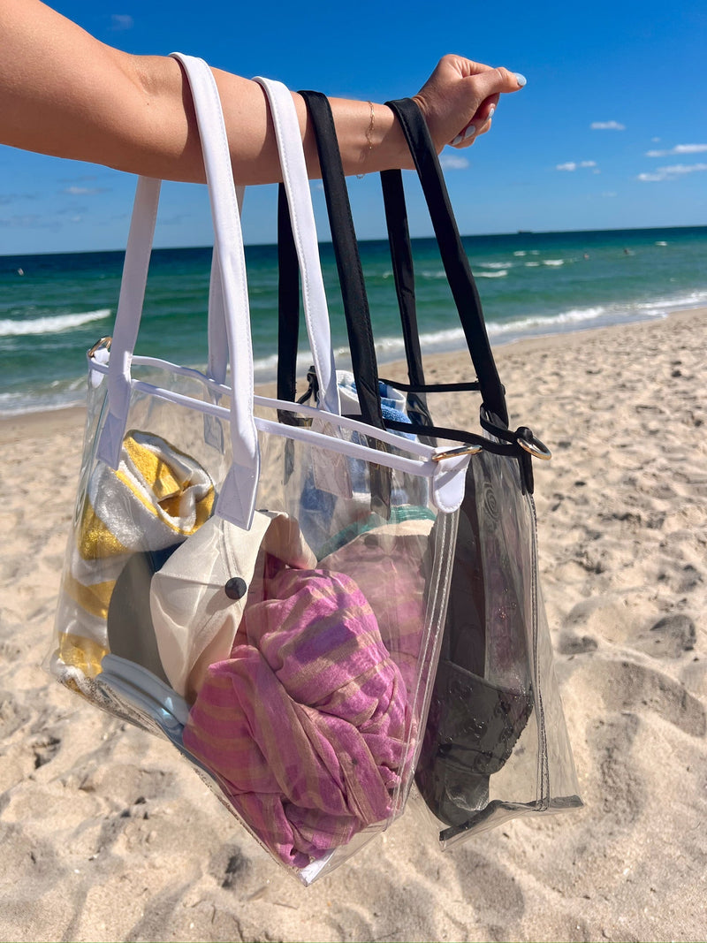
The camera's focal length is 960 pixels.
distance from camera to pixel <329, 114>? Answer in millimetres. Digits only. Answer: 759
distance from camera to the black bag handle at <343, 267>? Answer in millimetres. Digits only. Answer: 746
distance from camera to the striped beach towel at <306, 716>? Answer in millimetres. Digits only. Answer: 739
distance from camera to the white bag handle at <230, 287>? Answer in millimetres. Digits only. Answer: 709
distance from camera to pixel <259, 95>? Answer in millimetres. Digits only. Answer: 743
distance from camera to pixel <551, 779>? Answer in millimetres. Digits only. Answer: 842
